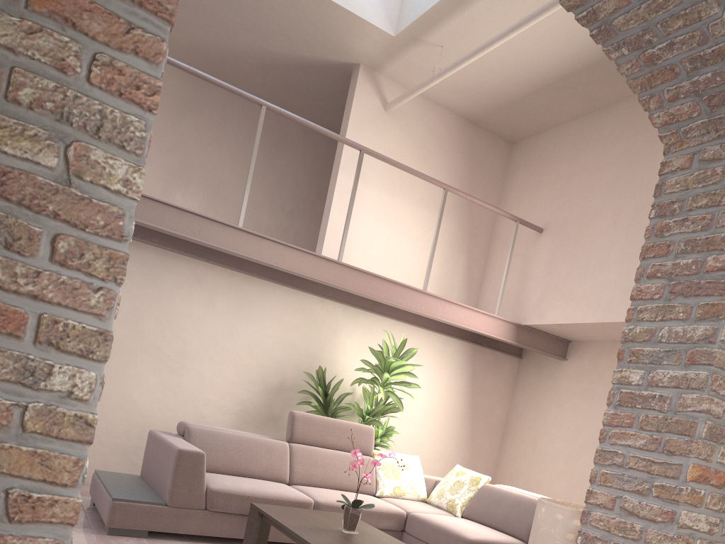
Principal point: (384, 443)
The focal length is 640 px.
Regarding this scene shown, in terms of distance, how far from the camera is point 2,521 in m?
1.15

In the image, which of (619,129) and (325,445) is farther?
(619,129)

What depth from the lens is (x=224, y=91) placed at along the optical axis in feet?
23.3

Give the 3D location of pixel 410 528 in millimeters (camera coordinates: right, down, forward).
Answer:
(196, 642, 4841)

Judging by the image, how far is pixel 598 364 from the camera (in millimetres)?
6378

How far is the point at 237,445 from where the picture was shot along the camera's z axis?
479 cm

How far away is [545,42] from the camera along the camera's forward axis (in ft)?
16.9

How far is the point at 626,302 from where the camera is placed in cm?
534

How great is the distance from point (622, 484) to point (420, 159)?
5200 millimetres

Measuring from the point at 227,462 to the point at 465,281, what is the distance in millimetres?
3587

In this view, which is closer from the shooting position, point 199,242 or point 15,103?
point 15,103

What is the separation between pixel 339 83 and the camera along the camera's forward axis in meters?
6.50

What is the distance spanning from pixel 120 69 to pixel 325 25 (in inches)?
210

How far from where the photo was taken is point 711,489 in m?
2.18

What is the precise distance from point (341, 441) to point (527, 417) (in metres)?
2.65

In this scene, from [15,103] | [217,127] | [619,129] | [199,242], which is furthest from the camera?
[217,127]

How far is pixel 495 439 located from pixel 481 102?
3482mm

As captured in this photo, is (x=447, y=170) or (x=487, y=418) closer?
(x=447, y=170)

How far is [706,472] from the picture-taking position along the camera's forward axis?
7.02 feet

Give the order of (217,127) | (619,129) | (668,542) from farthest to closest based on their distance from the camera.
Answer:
1. (217,127)
2. (619,129)
3. (668,542)

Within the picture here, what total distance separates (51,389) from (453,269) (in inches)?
242

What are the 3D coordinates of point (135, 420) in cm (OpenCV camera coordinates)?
(-209, -19, 540)

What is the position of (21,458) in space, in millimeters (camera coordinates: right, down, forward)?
(-644, 27, 1140)
